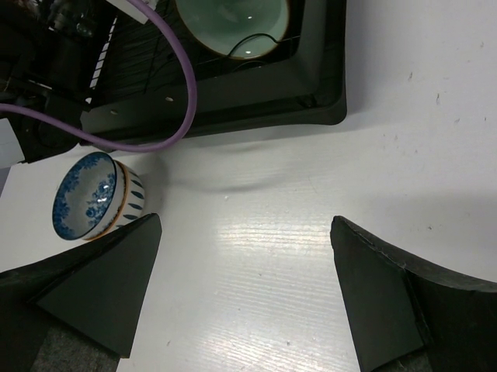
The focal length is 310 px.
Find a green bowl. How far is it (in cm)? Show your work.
Location: (233, 23)
Edge pixels: (189, 29), (286, 29)
Apparent size = 286 - 189 = 97 px
Physical size ≈ 10.6 cm
Depth = focal length · physical size / apparent size = 310 · 10.6 / 97 = 33.9 cm
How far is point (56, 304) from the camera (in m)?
0.07
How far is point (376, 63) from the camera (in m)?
0.33
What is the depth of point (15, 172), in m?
0.67
